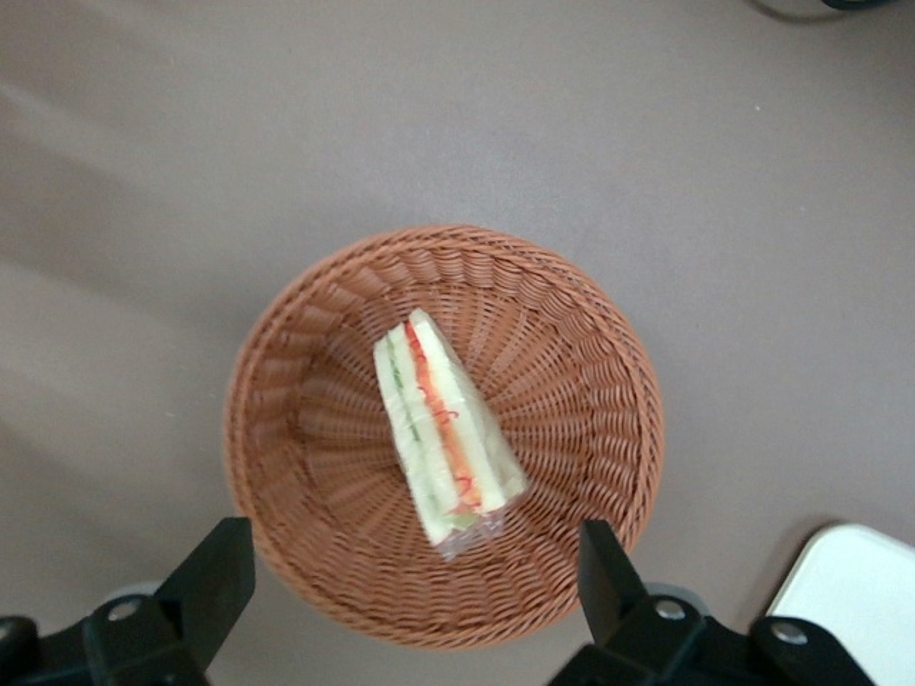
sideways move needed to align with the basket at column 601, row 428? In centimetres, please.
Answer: 11.5 cm right
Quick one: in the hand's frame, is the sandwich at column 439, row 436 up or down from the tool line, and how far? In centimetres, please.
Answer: 2.4 cm down
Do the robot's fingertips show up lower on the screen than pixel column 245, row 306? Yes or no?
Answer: yes
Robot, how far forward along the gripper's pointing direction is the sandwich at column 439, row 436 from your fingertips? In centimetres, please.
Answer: 15.7 cm
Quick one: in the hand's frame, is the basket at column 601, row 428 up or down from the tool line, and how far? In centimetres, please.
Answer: 4.3 cm down
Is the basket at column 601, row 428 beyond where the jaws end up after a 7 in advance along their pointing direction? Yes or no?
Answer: yes
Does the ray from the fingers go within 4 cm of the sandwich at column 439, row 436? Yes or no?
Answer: yes
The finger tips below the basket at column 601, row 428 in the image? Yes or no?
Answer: yes
